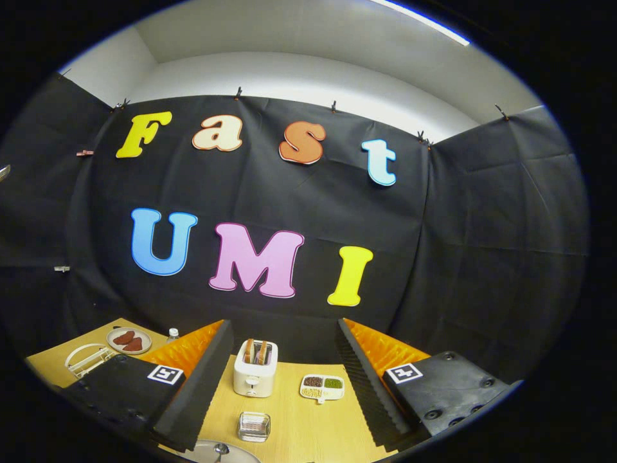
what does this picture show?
it shows a gripper's two fingers over a wooden table with a toaster and some food, in front of a black cloth with colourful letters on it.
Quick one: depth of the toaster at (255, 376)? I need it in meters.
It's 0.413 meters away.
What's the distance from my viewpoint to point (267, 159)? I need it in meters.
Estimated at 0.823 meters.
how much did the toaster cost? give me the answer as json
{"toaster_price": null, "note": "can't tell the price from the photo"}
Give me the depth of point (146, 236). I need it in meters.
Point (146, 236) sits about 0.670 meters away.
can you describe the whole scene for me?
a wide fisheye view shows a two-fingered gripper reaching over a light wooden table with a white toaster, a small divided dish, a clear container and a plate of food on it. behind the table hangs a black cloth with big colourful letters spelling "fast umi". a pale wall and ceiling show above the cloth.
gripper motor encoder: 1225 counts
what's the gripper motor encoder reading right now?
the gripper motor encoder reads 1225 counts.
